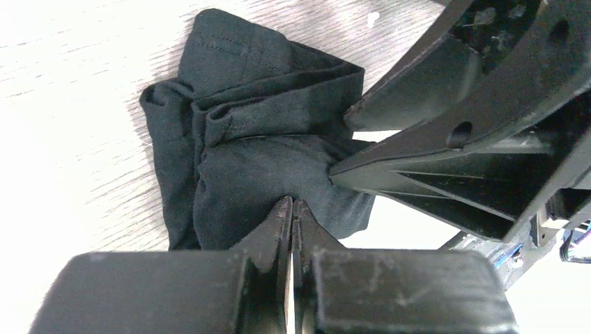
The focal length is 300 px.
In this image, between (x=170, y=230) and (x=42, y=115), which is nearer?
(x=42, y=115)

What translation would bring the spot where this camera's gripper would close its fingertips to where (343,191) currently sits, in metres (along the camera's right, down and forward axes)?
(0.028, -0.006, 0.011)

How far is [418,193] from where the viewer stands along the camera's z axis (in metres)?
0.137

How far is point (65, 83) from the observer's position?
0.389 ft

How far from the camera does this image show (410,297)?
31 mm

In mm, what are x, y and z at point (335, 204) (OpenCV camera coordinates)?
(21, 19, 160)

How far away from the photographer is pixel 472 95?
3.39 inches

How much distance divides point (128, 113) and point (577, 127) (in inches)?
5.93

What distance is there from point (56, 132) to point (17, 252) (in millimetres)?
52

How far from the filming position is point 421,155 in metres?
0.101

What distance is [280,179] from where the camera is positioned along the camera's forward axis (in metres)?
0.139

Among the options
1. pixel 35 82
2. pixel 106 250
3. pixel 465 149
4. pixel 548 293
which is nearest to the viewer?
pixel 465 149

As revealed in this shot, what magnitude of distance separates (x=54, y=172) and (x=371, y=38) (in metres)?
0.175

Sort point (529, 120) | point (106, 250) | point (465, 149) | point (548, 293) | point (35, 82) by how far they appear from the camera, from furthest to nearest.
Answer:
point (548, 293), point (106, 250), point (35, 82), point (465, 149), point (529, 120)

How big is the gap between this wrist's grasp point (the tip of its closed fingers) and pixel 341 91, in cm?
6.4

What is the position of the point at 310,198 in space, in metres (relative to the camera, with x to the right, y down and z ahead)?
(0.008, 0.015, 0.150)

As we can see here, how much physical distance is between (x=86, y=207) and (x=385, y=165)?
0.425ft

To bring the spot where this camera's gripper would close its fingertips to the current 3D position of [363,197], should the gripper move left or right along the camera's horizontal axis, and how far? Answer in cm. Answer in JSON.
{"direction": "right", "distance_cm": 4.1}

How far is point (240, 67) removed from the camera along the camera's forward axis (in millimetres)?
135

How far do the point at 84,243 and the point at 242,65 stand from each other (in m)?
0.106

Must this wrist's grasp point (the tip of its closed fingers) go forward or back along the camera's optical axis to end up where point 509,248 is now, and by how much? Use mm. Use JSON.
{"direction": "forward", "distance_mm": 159}

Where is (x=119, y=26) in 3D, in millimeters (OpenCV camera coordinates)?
(-72, -59, 122)

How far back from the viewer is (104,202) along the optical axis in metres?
0.134

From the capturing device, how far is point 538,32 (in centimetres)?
6.3

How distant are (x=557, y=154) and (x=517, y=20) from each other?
56mm

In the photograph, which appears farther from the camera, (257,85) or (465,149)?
(257,85)

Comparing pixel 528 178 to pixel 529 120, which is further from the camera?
pixel 528 178
